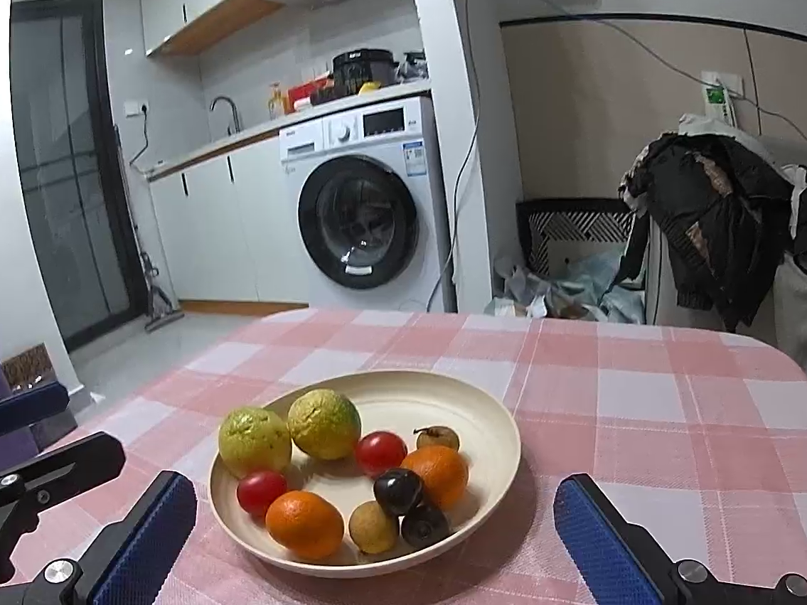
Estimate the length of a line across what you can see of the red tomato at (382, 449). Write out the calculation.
Real size ~ 3.1 cm
Edge pixels: (358, 462), (402, 440)
Size in the image = sqrt((402 - 358)**2 + (462 - 440)**2) = 49 px
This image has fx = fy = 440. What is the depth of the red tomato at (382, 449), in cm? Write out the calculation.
Distance = focal length * real size / size in the image = 440 * 3.1 / 49 = 27.8 cm
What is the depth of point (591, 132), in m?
1.53
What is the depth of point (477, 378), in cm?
38.4
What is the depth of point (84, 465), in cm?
12.0
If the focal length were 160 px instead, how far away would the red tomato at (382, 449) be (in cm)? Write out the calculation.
Distance = focal length * real size / size in the image = 160 * 3.1 / 49 = 10.1 cm
